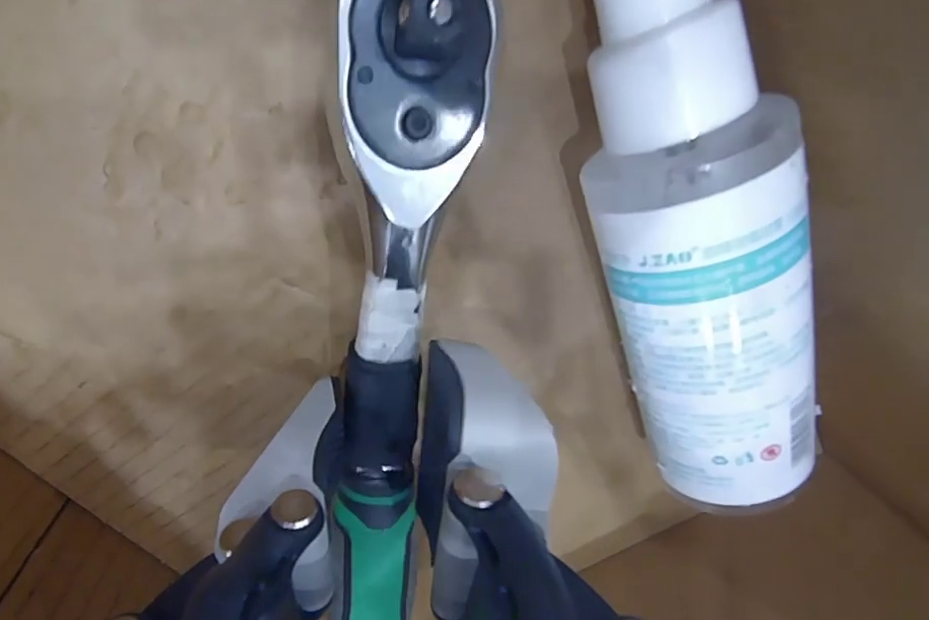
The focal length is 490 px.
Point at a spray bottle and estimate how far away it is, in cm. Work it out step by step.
Location: (695, 184)
Endpoints: (581, 185), (806, 174)
Size in the image = √((806 − 581)² + (185 − 174)²) = 225 px
Actual size ≈ 3.9 cm
Distance = focal length × actual size / size in the image = 490 × 3.9 / 225 = 8.5 cm
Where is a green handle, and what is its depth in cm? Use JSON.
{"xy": [371, 512], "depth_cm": 11.6}
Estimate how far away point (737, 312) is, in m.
0.092
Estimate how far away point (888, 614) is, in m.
0.120
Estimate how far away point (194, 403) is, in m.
0.143
